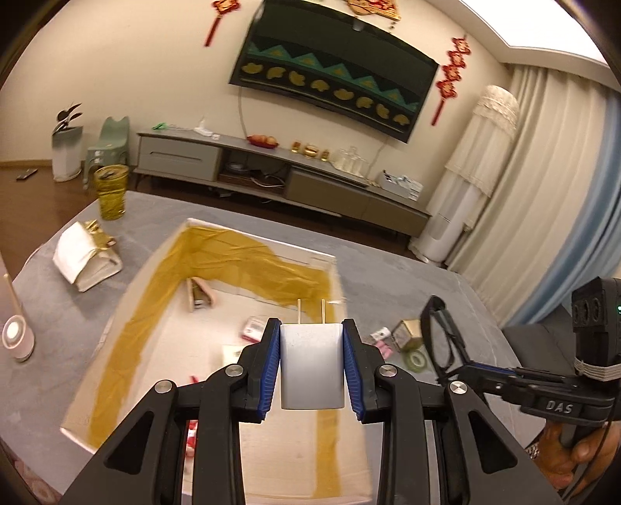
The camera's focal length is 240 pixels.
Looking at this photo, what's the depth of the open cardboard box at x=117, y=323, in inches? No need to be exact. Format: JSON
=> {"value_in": 6}
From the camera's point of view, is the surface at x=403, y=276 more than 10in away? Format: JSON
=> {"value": true}
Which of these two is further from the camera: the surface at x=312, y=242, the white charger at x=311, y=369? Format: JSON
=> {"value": "surface at x=312, y=242"}
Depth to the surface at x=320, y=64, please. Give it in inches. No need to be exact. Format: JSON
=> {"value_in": 48}
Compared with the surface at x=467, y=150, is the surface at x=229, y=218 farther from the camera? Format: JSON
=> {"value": false}
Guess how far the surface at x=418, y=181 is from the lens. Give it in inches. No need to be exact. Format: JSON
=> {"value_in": 77}
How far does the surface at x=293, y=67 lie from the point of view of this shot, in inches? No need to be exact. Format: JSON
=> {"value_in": 47}
